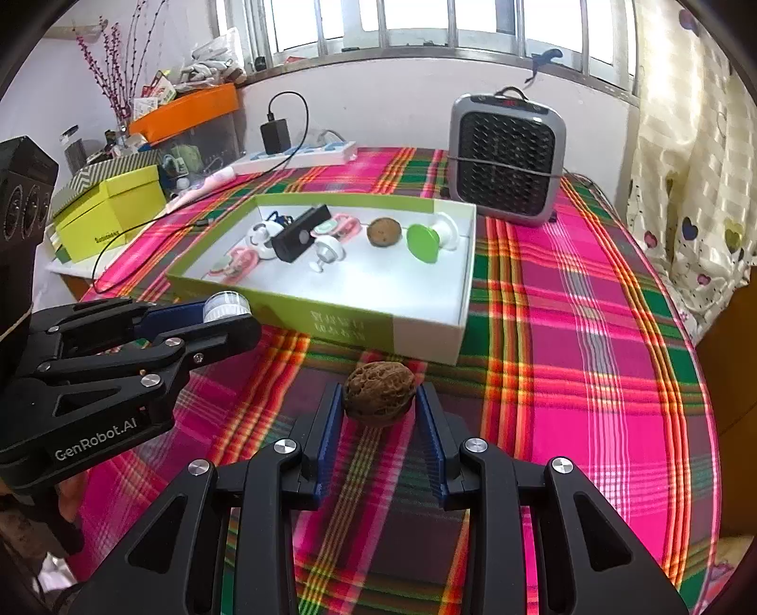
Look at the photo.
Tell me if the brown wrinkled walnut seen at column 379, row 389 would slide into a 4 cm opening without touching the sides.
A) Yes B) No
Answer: A)
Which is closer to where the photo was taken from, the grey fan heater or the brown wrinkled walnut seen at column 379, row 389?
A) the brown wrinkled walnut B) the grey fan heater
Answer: A)
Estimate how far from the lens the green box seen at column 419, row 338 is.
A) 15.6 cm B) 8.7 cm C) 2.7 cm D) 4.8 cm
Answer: A)
